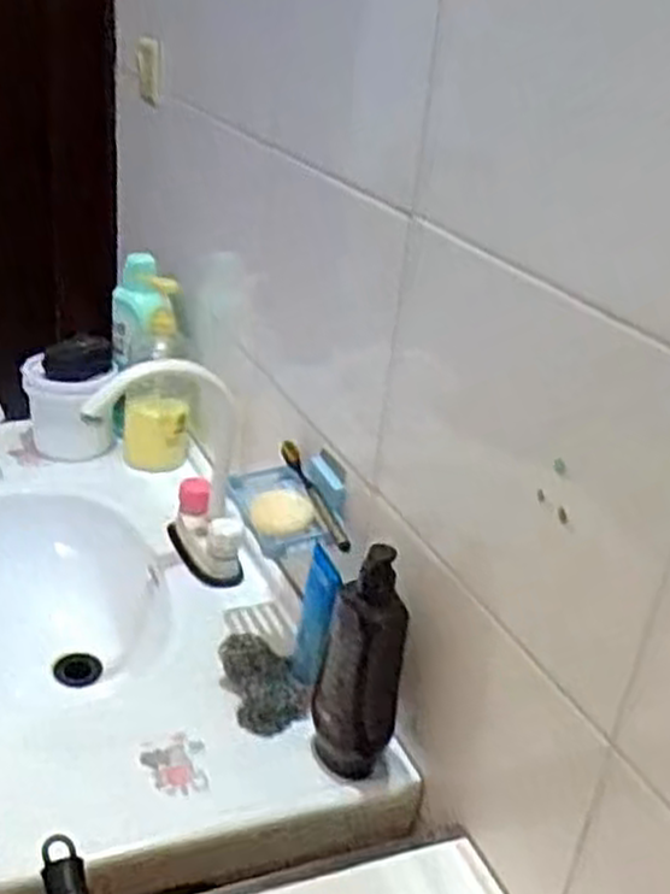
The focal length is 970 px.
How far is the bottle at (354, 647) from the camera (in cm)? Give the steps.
Edge pixels: (376, 542), (346, 780)
Actual span ≈ 20.5 cm
Span in the image = √((376 - 346)² + (780 - 542)²) = 240 px
Depth = focal length · actual span / span in the image = 970 · 20.5 / 240 = 82.9 cm
